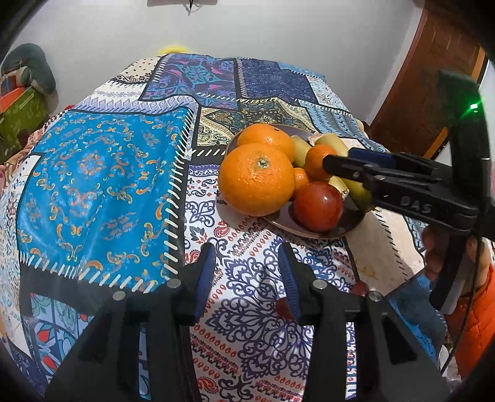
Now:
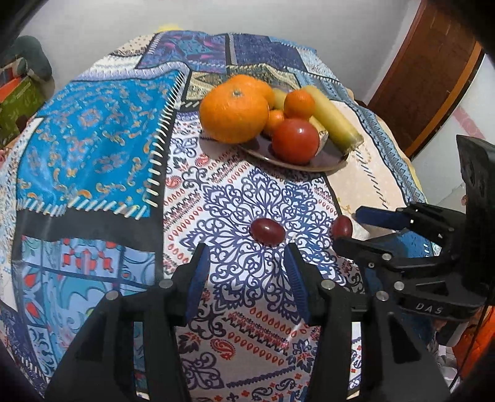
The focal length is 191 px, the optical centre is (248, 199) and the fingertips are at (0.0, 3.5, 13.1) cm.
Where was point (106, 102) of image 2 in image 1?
[109, 146]
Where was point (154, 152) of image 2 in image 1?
[168, 221]
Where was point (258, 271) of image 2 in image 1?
[282, 345]
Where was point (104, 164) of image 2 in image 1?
[112, 229]
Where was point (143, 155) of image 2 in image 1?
[155, 221]
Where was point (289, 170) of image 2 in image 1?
[311, 239]
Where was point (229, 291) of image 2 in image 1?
[256, 364]
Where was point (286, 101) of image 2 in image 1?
[309, 160]
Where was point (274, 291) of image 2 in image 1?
[296, 361]
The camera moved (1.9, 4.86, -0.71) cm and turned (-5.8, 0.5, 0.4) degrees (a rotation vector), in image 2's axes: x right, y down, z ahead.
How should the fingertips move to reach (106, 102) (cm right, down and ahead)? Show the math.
Same point in image 1: (109, 146)
Lens distortion: too large to triangulate
Depth: about 18.2 cm
Right of the camera: about -19.5 cm
Down from the camera: about -13.3 cm
From the fingertips = (right, down, depth) - fingertips = (-19.5, -13.3, 18.2) - (0.0, 3.5, 13.1) = (-19.5, -16.8, 5.1) cm
Is that point where the fingertips would close? no
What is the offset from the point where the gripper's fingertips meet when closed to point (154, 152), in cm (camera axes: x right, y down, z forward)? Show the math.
Same point in image 1: (168, 221)
Lens distortion: too large to triangulate
Depth: about 16.5 cm
Right of the camera: about -9.1 cm
Down from the camera: about -4.6 cm
From the fingertips = (right, down, depth) - fingertips = (-9.1, -4.6, 16.5) - (0.0, 3.5, 13.1) = (-9.1, -8.1, 3.4) cm
Is that point where the fingertips would close? no
